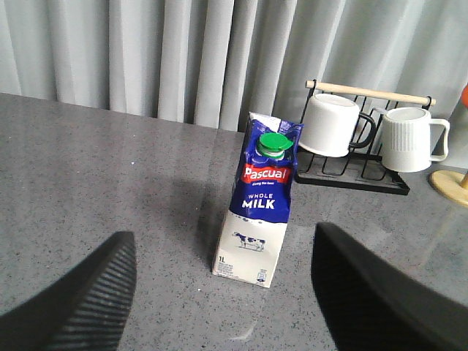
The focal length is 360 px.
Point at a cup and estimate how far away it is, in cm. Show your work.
Pixel: (405, 124)
Edge pixels: (415, 107), (415, 171)
Size in pixels = 171 − 107 = 64 px
Real size ≈ 11.3 cm
Distance = focal length × real size ÷ size in pixels = 360 × 11.3 ÷ 64 = 63.6 cm
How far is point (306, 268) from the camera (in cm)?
49.5
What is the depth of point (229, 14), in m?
0.688
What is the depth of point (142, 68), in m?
0.768
